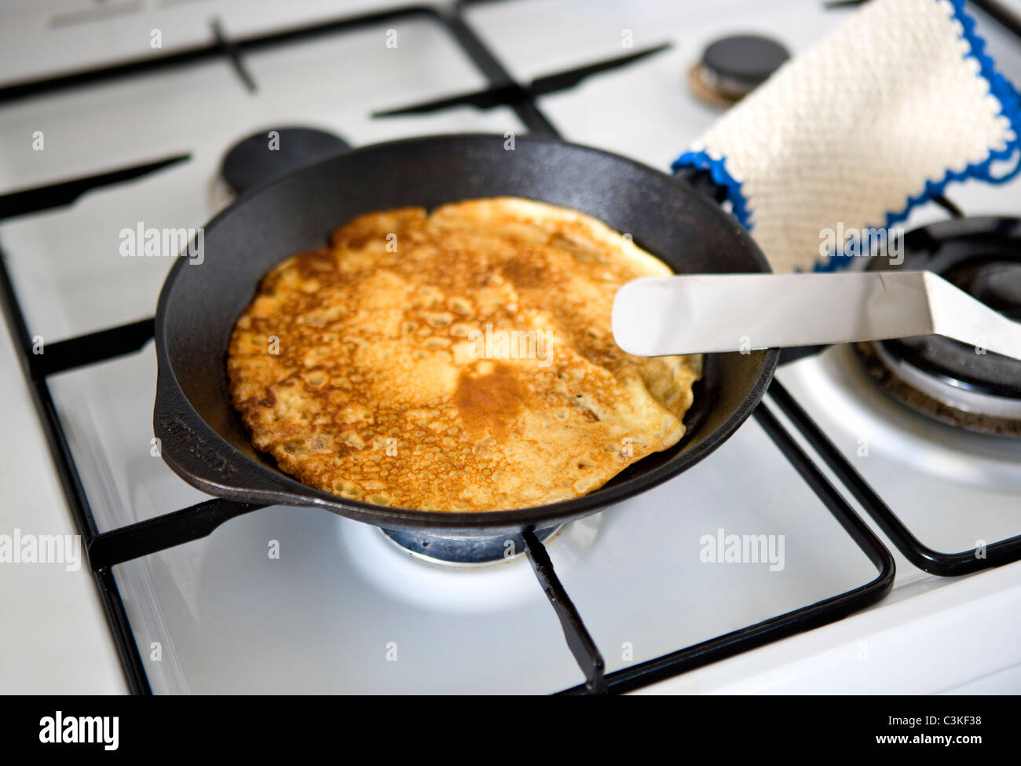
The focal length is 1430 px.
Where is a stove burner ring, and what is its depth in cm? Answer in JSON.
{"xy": [463, 547], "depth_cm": 51.7}
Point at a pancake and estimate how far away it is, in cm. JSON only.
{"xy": [455, 361], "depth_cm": 55.7}
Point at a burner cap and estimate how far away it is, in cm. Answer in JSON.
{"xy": [276, 155], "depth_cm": 64.8}
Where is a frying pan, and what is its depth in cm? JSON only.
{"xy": [429, 185], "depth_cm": 62.2}
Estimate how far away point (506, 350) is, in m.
0.563
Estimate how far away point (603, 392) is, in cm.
55.1
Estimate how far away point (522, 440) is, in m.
0.529
